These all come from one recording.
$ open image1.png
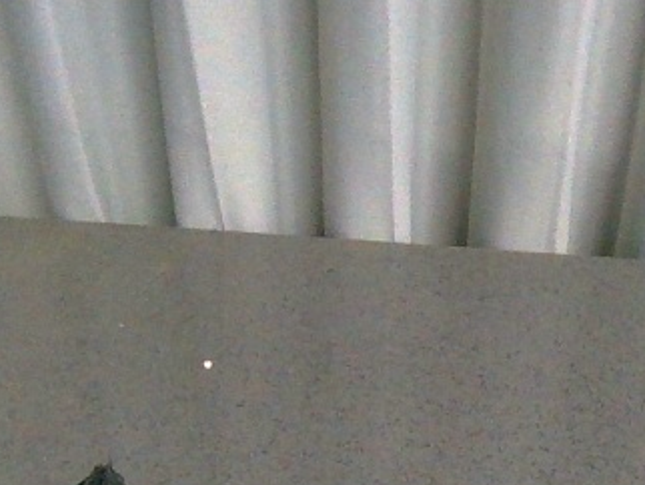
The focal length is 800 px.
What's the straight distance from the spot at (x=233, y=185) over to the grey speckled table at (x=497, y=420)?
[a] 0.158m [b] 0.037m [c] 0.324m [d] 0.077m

[c]

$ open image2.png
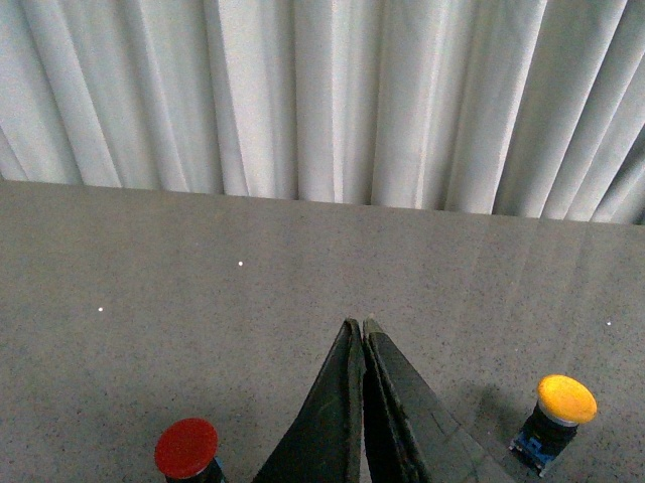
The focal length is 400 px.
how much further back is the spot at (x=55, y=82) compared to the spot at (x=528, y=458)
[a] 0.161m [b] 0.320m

[b]

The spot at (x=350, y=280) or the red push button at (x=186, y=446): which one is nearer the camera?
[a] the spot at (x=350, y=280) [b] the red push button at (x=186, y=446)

[b]

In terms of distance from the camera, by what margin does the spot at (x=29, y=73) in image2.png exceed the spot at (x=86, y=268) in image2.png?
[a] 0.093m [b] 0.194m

[a]

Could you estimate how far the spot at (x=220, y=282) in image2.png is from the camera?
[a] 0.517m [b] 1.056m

[a]

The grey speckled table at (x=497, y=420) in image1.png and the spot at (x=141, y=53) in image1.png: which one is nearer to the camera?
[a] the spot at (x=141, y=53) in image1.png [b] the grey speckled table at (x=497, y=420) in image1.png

[b]

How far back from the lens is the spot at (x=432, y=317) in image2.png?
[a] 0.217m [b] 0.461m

[b]

